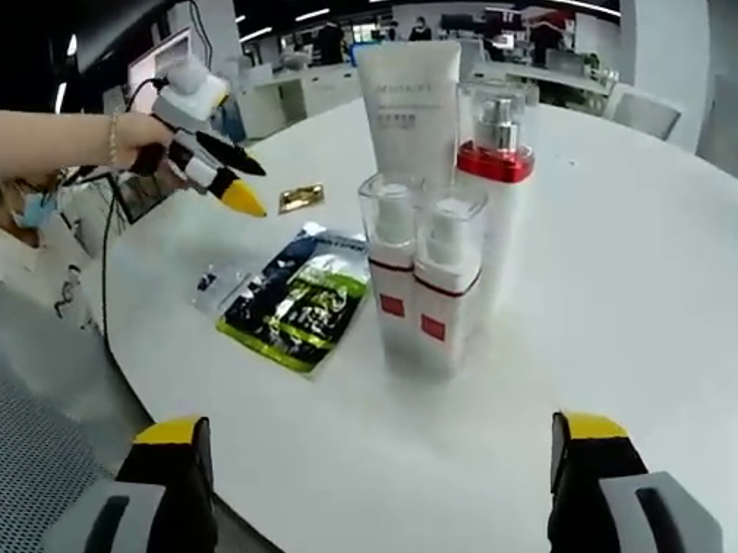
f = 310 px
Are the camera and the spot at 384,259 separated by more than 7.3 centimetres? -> Yes.
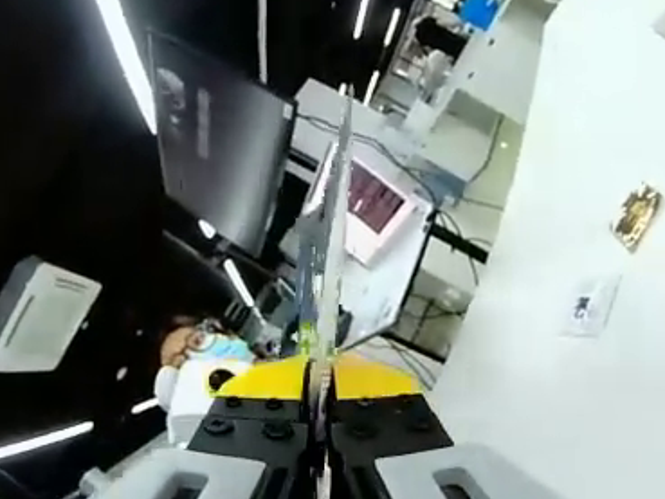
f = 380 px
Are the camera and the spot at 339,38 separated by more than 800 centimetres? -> No.
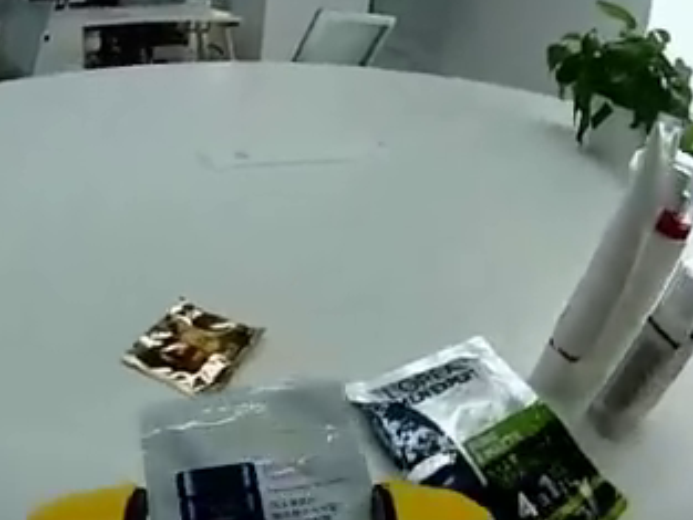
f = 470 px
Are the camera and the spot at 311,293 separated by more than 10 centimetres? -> Yes.
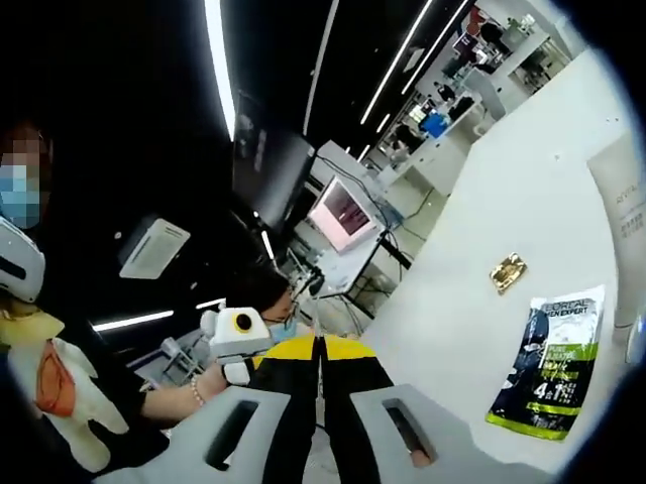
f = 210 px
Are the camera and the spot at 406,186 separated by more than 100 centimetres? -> Yes.
